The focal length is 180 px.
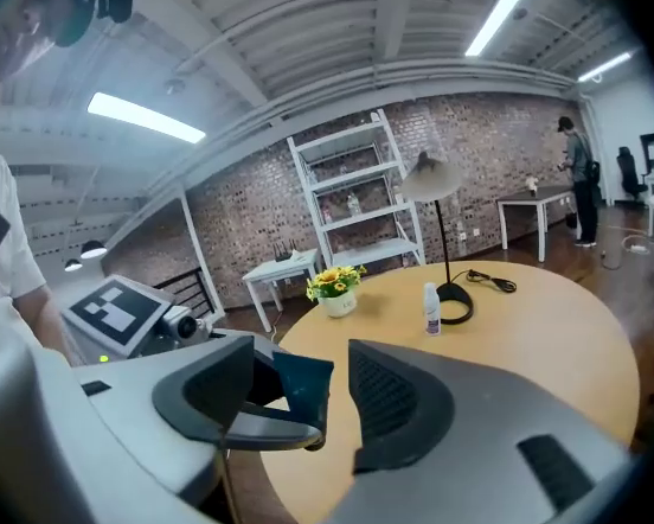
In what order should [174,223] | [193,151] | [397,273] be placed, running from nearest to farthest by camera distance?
[397,273]
[193,151]
[174,223]

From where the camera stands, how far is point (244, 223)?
2.54 m

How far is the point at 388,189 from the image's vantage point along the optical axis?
2187mm

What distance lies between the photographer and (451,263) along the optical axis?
2.576 ft

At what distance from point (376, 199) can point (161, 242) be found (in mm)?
4188

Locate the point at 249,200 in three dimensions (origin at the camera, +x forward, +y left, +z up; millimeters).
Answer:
(2446, 1164, 924)

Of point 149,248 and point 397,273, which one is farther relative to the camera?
point 149,248

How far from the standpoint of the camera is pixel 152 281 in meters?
3.13

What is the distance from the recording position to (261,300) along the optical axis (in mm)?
2850

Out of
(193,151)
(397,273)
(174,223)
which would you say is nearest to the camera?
(397,273)

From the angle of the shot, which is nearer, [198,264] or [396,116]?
[396,116]

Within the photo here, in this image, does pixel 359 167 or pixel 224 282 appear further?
pixel 224 282

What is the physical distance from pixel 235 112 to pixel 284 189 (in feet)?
4.60

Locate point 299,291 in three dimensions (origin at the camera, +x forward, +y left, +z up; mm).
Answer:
(2708, 423, -449)

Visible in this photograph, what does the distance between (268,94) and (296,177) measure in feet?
3.95

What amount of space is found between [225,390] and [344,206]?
7.944ft

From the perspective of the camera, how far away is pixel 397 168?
2128mm

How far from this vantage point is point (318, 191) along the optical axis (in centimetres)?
208.9

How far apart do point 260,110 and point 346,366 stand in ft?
8.15

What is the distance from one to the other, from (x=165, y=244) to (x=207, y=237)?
51.44 inches

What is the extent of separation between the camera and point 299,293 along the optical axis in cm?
271.7

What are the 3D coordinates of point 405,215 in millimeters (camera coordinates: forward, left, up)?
(2289, -1067, 614)

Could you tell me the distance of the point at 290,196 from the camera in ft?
7.79
